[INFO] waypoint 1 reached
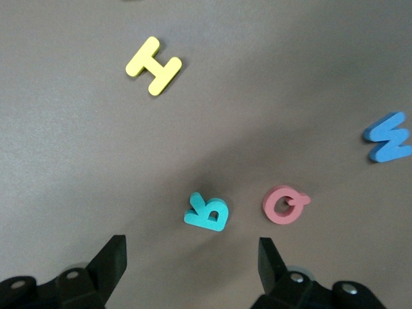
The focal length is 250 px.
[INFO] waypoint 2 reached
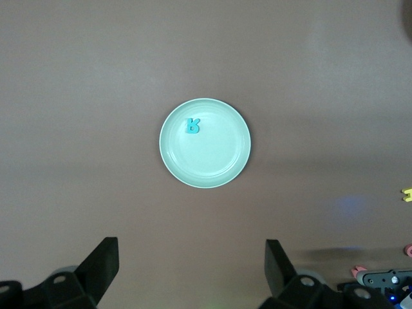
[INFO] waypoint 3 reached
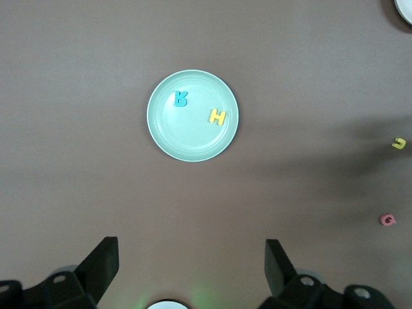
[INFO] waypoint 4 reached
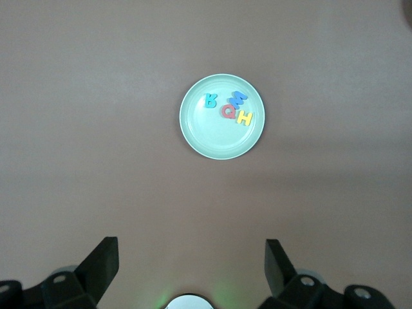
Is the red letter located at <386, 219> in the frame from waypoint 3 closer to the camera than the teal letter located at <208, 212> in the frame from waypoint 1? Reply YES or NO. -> NO
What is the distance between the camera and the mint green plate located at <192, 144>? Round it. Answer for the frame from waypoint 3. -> Around 0.58 m
